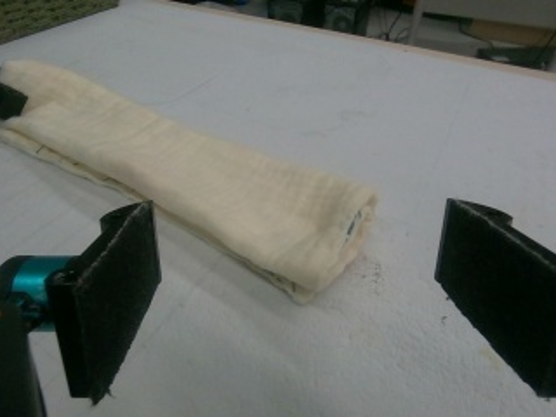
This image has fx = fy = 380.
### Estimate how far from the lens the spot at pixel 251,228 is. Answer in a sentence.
I'd say 17.9 centimetres.

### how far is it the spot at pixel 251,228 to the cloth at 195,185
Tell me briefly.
Roughly 4.4 centimetres.

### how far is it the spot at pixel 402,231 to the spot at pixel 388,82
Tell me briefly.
roughly 18.5 centimetres

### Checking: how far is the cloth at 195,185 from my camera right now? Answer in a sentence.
The cloth at 195,185 sits about 20.0 centimetres away.

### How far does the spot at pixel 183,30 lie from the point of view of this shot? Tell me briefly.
About 44.0 centimetres from the camera.

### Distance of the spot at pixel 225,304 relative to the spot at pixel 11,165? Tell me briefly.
About 18.5 centimetres, straight-line.

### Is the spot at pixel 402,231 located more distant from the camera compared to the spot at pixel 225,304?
Yes.

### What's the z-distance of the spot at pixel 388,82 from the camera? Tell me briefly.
34.1 centimetres.

